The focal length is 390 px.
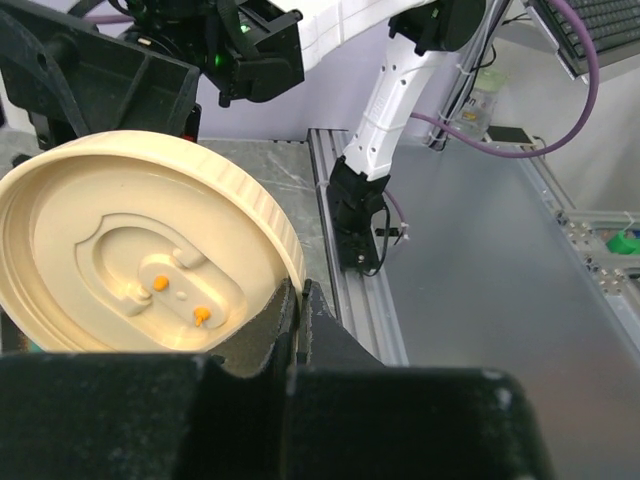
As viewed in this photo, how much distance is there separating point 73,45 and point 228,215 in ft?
0.436

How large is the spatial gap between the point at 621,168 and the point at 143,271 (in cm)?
149.9

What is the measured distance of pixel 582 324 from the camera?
665 mm

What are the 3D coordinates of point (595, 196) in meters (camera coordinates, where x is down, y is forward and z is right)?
(-0.154, 1.298, 0.928)

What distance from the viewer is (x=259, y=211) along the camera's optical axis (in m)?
0.124

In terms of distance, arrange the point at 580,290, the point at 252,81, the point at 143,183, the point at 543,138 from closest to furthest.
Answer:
the point at 143,183 → the point at 252,81 → the point at 580,290 → the point at 543,138

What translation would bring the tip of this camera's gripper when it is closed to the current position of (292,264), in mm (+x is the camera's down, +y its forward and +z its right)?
(-10, -20, -3)

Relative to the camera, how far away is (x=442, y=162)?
89.1 cm

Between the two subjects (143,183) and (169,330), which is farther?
(169,330)

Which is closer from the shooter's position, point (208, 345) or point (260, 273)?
point (260, 273)

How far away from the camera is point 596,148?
1.153 m

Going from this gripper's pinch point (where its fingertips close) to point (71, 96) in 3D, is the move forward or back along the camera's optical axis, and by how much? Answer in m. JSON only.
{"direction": "forward", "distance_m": 0.022}

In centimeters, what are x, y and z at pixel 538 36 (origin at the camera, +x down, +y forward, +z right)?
(-39.4, 74.1, 42.1)

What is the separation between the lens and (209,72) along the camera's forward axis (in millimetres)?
309

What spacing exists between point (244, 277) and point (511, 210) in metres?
0.812

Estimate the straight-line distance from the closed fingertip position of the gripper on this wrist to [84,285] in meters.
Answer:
0.086

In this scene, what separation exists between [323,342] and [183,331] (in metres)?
0.103

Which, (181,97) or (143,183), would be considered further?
(181,97)

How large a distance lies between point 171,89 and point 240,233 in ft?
0.340

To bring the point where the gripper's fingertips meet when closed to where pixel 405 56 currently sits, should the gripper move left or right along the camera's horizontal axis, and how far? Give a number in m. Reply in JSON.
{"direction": "right", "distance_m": 0.110}

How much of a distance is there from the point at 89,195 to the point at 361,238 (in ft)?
1.877

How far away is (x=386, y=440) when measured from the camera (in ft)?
0.096

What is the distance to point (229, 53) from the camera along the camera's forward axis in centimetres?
28.9

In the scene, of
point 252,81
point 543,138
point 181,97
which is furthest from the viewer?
point 543,138

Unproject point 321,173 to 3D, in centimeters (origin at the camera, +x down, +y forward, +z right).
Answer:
(-14.1, 80.2, 0.6)

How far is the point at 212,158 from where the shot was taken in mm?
125

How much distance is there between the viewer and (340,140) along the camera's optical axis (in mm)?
881
